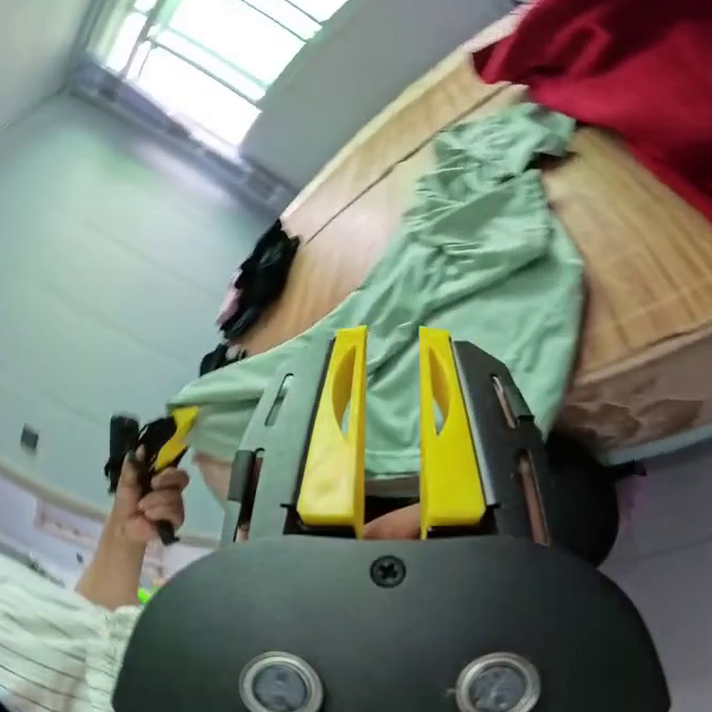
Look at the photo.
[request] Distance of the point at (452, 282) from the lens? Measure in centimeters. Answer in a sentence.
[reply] The camera is separated from the point at (452, 282) by 52.5 cm.
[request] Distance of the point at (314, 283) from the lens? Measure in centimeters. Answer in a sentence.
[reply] The camera is separated from the point at (314, 283) by 107.5 cm.
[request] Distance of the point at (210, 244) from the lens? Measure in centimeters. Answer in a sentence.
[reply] The camera is separated from the point at (210, 244) by 285.8 cm.
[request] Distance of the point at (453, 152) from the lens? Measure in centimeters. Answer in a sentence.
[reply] The camera is separated from the point at (453, 152) by 70.4 cm.
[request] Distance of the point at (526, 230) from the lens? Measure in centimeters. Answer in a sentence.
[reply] The camera is separated from the point at (526, 230) by 42.0 cm.
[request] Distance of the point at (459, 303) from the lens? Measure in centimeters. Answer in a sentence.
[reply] The camera is separated from the point at (459, 303) by 48.5 cm.
